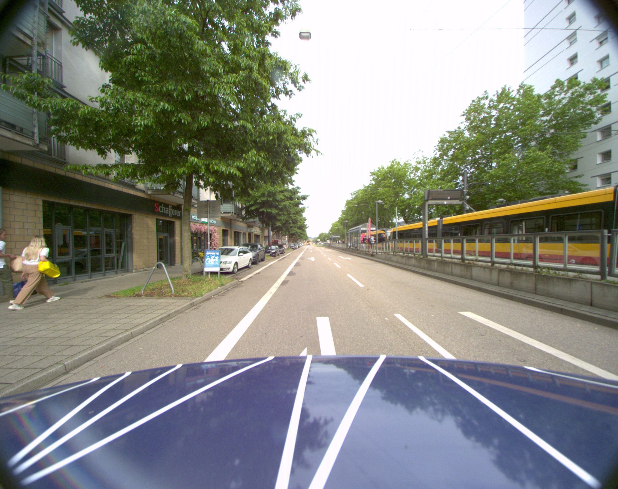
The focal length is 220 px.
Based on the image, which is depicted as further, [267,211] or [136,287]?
[267,211]

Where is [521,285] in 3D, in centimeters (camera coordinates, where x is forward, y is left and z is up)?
(542, -528, -97)

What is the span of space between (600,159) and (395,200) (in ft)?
85.3

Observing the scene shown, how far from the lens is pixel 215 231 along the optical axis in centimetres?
2031

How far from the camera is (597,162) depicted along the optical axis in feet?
85.6

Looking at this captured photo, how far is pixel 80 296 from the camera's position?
22.5 ft

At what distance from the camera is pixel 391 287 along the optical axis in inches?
307

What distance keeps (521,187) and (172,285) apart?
37.0 metres

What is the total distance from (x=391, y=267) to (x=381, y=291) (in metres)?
6.21

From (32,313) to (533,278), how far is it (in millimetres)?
11968

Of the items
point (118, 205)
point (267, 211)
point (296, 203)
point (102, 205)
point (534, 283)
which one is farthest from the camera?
point (296, 203)

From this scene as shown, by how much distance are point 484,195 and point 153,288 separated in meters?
38.3

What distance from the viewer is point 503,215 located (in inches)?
493

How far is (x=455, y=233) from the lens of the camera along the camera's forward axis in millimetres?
20147

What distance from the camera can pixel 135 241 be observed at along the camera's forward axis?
11.1 metres

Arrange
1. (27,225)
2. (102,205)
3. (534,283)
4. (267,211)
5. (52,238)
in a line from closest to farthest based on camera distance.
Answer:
(534,283) → (27,225) → (52,238) → (102,205) → (267,211)

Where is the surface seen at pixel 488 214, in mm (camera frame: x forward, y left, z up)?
(13667, -11251, 2041)

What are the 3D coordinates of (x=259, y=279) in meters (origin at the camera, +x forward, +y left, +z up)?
(10.78, 2.52, -1.59)

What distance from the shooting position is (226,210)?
2127cm

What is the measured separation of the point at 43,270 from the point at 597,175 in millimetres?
46610

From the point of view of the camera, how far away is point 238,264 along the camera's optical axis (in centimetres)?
1212

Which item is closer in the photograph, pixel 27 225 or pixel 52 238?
pixel 27 225

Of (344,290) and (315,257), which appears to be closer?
(344,290)
